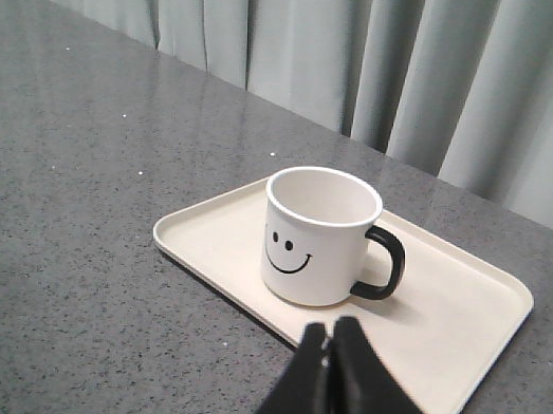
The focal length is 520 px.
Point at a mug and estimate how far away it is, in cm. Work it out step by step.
Pixel: (325, 210)
Endpoints: (333, 169), (333, 303)
Apparent span = 303 - 169 = 134 px
True span ≈ 11.6 cm
Depth = focal length · true span / apparent span = 520 · 11.6 / 134 = 45.0 cm
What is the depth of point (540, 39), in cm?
58.5
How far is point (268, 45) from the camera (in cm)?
79.5
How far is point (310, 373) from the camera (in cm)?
8.8
